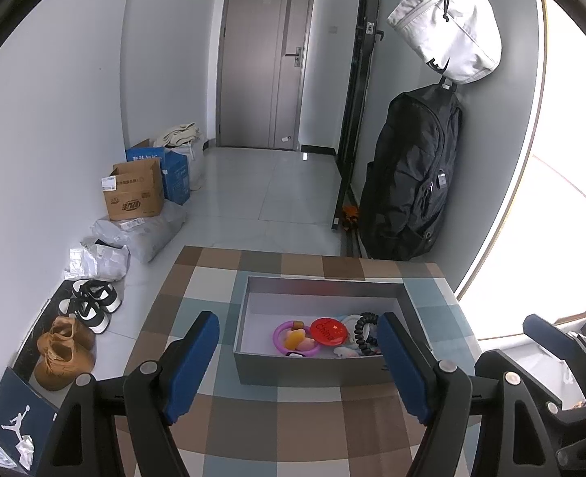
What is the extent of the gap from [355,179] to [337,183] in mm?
426

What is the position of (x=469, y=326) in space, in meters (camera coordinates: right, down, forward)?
(0.258, 0.124, 0.284)

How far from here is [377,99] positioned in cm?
105.1

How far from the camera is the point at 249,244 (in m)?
1.124

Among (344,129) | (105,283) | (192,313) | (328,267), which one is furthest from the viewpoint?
(344,129)

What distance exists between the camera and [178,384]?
2.52 inches

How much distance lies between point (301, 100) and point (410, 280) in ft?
7.450

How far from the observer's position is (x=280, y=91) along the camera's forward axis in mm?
2109

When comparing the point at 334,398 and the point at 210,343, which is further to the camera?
the point at 334,398

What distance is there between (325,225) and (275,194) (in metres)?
0.426

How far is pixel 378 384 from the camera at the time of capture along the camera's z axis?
0.221 metres

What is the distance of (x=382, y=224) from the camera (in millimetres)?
578

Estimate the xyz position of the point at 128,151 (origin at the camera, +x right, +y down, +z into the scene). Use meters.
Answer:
(-0.857, -0.467, 1.048)

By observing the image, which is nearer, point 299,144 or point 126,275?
point 126,275

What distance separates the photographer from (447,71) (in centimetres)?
35.7

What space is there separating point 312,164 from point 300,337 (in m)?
2.075

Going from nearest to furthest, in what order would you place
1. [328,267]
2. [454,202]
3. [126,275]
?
[328,267]
[454,202]
[126,275]

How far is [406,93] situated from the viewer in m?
0.474

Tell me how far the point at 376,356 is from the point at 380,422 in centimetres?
7.9

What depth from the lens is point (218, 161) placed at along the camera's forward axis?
2.038 meters

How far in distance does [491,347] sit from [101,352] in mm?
1287

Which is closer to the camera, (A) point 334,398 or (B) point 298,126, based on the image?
(A) point 334,398

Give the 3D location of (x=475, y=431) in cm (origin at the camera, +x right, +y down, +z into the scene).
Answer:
(19.9, 20.6, 15.5)
